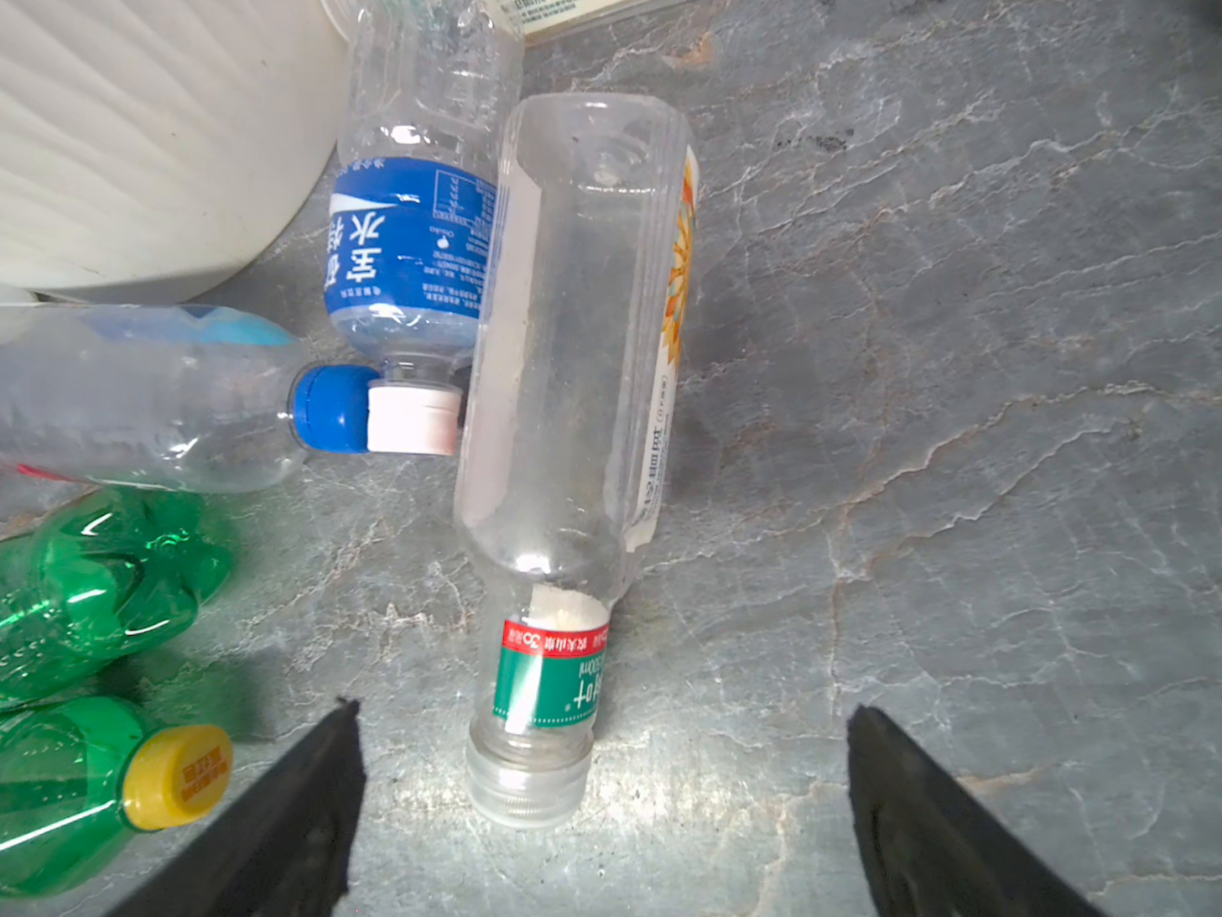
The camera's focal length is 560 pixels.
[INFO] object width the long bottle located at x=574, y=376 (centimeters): 6
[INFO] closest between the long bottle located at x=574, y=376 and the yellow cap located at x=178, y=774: long bottle
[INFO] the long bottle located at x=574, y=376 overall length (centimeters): 20
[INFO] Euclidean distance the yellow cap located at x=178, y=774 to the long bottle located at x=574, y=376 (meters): 0.19
